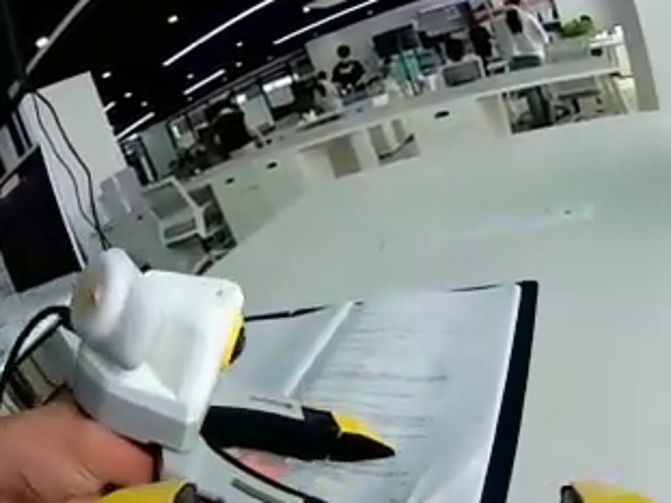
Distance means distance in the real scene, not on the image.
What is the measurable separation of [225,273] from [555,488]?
2.470 feet

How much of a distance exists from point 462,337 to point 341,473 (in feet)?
0.530

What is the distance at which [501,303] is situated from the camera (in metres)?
0.401

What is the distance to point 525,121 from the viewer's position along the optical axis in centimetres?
420.5

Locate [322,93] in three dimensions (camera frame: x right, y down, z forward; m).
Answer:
(-0.193, -2.112, 5.851)

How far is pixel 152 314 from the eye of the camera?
6.57 inches

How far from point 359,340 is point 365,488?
178mm

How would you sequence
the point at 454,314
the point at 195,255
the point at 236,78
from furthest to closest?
the point at 236,78 > the point at 195,255 > the point at 454,314

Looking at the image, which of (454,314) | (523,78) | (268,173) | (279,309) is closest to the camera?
(454,314)

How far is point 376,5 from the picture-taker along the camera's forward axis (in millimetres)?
5956

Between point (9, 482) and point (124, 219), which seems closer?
point (9, 482)

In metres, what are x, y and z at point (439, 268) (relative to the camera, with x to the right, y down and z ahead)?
(0.122, 0.020, 0.529)

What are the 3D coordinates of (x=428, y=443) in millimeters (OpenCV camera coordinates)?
(60, 125, 273)

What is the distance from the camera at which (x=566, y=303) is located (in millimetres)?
366

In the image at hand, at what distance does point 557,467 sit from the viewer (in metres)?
0.221

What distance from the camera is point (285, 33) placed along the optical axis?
5.958 m

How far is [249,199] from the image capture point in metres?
3.092

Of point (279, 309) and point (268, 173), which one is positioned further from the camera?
point (268, 173)

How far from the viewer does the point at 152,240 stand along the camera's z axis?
3.715 metres

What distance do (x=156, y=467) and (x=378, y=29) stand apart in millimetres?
6541

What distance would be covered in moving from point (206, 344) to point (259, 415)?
3.29 inches

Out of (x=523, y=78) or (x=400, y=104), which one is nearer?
(x=523, y=78)

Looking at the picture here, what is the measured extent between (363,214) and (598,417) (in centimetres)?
66.2
